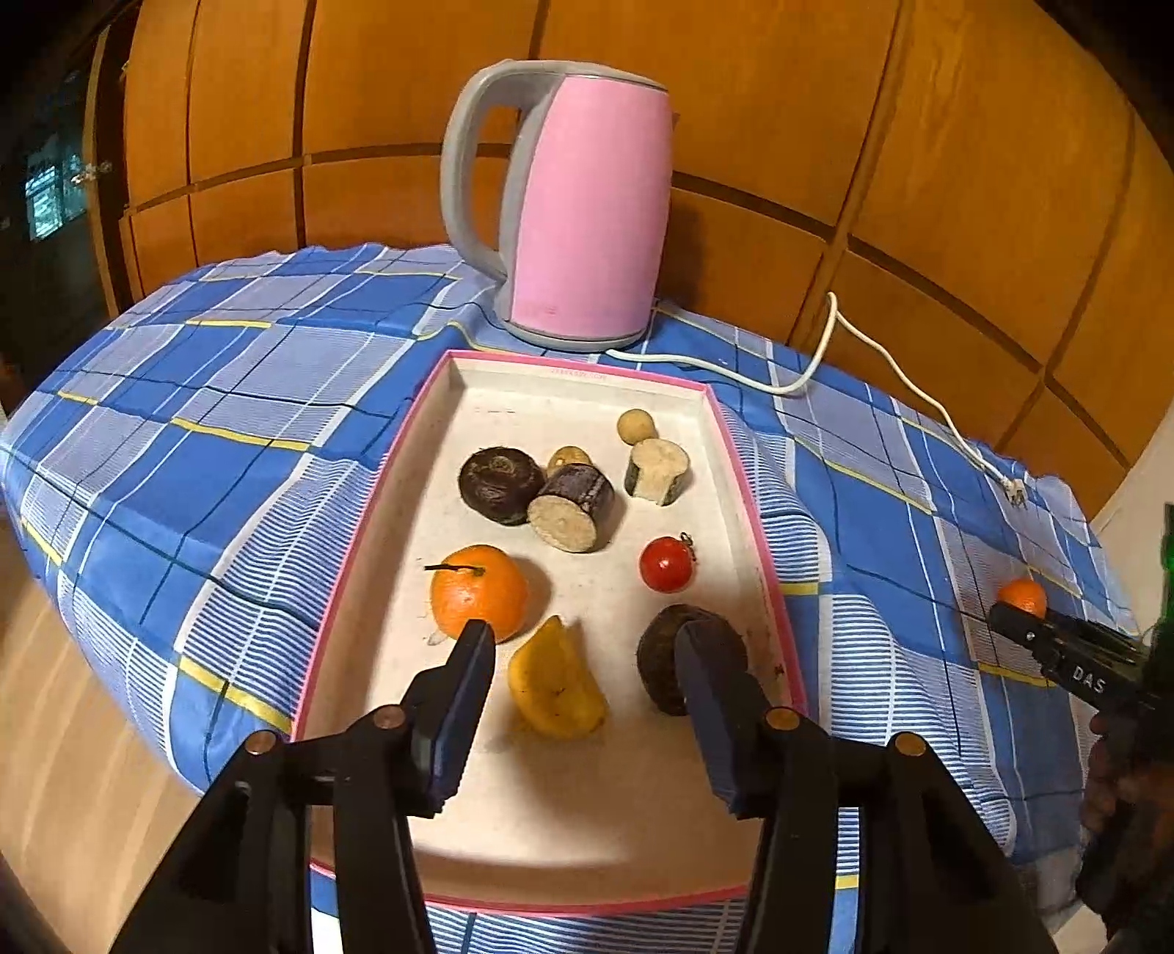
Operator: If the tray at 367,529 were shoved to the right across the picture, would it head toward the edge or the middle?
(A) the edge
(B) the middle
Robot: (B) the middle
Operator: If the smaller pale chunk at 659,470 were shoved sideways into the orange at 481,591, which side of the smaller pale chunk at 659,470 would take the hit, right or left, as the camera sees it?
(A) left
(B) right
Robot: (A) left
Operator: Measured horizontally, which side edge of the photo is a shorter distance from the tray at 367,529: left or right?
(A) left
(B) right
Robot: (A) left
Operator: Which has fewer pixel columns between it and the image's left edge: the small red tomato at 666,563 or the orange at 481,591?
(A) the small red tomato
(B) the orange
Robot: (B) the orange
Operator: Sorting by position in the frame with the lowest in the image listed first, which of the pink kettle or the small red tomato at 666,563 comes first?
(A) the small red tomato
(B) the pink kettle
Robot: (A) the small red tomato
